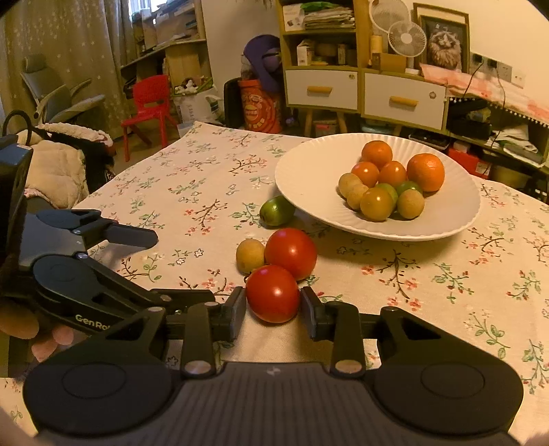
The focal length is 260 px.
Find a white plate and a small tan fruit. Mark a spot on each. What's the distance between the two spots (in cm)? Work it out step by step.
White plate: at (309, 172), depth ≈ 26.9 cm
Small tan fruit: at (250, 256), depth ≈ 19.2 cm
Gap across the image ≈ 10.0 cm
Depth gap = 26.9 − 19.2 = 7.7 cm
Distance = √(gap across the image² + depth gap²) = √(10.0² + 7.7²) = 12.6 cm
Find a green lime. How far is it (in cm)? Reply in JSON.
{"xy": [276, 211], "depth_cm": 23.2}
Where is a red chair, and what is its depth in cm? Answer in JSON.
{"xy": [148, 103], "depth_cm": 143.9}
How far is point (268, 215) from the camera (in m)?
0.233
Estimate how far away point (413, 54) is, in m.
0.796
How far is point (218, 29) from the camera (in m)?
1.324
